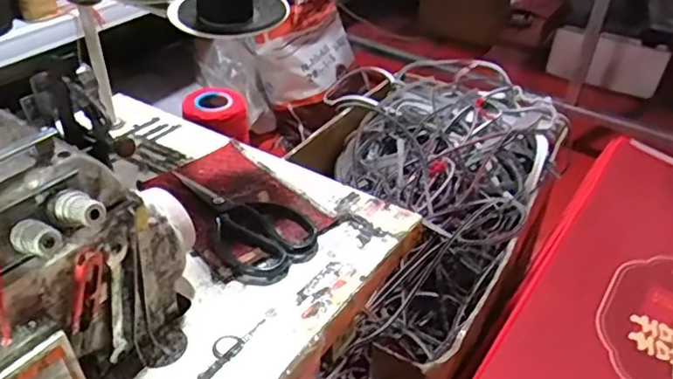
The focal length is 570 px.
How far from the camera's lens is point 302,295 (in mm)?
566

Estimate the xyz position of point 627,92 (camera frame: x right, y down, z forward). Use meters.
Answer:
(1.334, -0.447, 2.631)

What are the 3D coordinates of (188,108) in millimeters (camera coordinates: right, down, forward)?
(-281, -153, 1087)

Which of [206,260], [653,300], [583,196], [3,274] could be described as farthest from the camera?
[583,196]

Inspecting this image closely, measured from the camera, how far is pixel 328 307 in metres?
0.556

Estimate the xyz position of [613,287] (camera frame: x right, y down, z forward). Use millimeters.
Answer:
(468, 166, 969)

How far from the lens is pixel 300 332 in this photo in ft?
1.742

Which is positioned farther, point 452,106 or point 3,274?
point 452,106

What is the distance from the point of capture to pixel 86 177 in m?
0.408

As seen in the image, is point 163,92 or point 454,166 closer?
point 454,166

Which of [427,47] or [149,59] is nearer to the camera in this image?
[149,59]

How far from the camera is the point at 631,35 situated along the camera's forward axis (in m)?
2.468

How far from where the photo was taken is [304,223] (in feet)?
2.102

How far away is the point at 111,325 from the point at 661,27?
2688mm

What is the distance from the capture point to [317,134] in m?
1.149

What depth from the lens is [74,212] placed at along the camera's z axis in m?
0.374

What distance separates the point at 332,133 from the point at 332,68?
0.829m

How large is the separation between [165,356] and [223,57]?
154.4 centimetres

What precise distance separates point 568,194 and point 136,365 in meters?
1.165

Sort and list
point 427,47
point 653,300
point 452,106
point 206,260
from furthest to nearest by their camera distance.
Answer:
point 427,47
point 452,106
point 653,300
point 206,260

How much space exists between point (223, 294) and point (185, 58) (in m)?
1.634

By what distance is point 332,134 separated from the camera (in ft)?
3.806

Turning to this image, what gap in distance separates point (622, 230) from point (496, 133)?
0.524m
